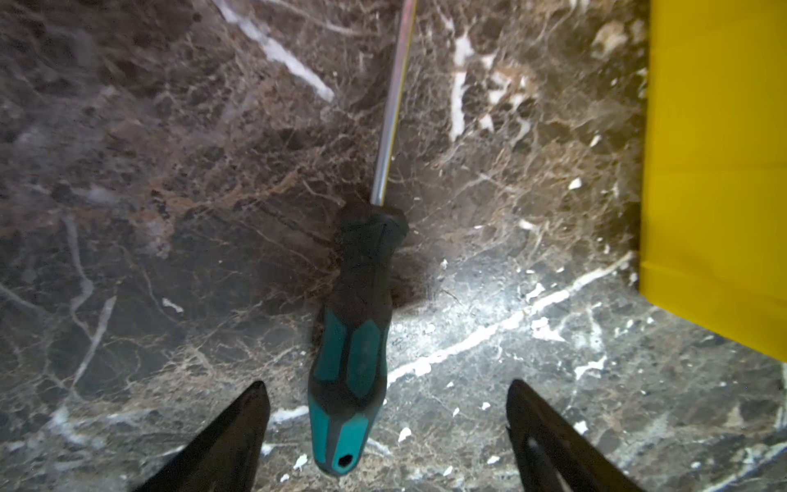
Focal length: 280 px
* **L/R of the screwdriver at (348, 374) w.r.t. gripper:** left
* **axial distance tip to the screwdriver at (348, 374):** 6 millimeters
